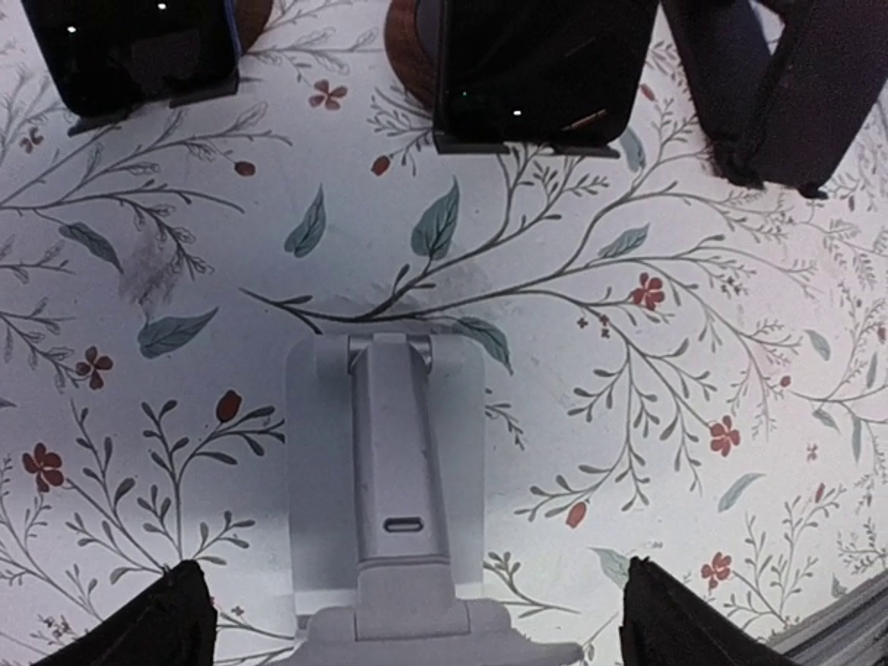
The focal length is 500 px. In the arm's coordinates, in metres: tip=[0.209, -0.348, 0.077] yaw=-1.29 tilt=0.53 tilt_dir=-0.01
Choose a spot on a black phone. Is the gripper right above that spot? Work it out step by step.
Black phone: pixel (532, 69)
Where the gripper would land: (414, 586)
Offset right in the image ≈ 0.044 m
Offset up in the image ≈ 0.145 m
Image right, in the arm's axes = (cos(yaw), sin(yaw)) = (cos(-1.29), sin(-1.29)) = (0.277, -0.961)
Image up, in the arm's axes = (-sin(yaw), cos(yaw)) = (0.961, 0.277)
Move = offset right × image right + offset up × image up = 0.044 × (0.277, -0.961) + 0.145 × (0.961, 0.277) = (0.152, -0.002) m
New position = tip + move = (0.209, -0.348) + (0.152, -0.002) = (0.361, -0.350) m
Distance to move = √(0.152² + (-0.002)²) = 0.152 m
Lined up (within 0.02 m)? 0.152 ≥ 0.02, so no
